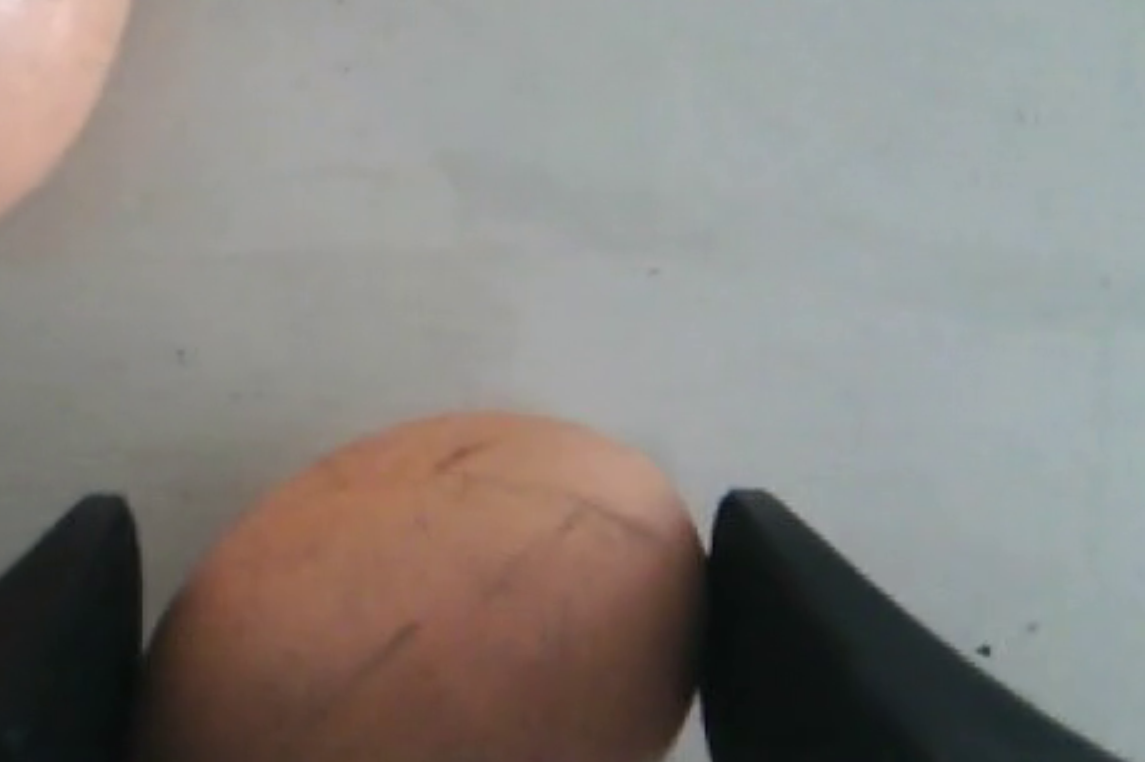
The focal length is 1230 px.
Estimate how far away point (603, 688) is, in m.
0.102
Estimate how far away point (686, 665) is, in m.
0.088
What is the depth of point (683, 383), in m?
0.150
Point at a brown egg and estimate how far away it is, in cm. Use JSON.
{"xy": [421, 675], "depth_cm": 9.9}
